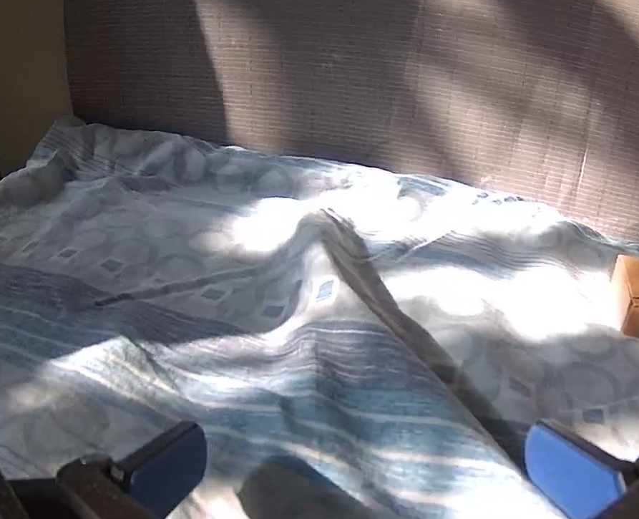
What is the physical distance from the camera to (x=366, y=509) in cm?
14.1

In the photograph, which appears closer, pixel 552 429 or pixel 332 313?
pixel 552 429

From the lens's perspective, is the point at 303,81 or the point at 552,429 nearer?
the point at 552,429

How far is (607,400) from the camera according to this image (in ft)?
0.63

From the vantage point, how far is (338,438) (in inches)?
6.40

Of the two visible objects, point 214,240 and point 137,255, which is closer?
point 137,255

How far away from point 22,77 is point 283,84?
250 mm

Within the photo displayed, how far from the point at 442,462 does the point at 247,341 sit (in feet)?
0.33

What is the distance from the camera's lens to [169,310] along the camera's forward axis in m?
0.24

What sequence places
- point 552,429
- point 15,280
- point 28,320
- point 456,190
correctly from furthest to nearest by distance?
point 456,190
point 15,280
point 28,320
point 552,429

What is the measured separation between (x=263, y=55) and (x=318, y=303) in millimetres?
223

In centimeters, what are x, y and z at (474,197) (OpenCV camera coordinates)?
(10.3, -4.2, 34.6)

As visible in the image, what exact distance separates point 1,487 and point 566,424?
184 millimetres

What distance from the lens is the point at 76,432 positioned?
6.37 inches

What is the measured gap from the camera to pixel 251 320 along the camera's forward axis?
0.24 m

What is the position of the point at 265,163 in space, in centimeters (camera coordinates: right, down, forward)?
(-3.9, -6.9, 38.1)

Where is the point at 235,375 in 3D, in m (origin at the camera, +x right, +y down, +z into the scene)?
(-0.032, 0.043, 0.198)

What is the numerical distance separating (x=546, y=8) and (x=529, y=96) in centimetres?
6.3

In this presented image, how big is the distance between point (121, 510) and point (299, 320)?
147 mm

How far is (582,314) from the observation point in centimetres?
24.9

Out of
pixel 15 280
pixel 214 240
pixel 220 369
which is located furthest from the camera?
pixel 214 240

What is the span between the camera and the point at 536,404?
0.19 m

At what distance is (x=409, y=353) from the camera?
0.18m
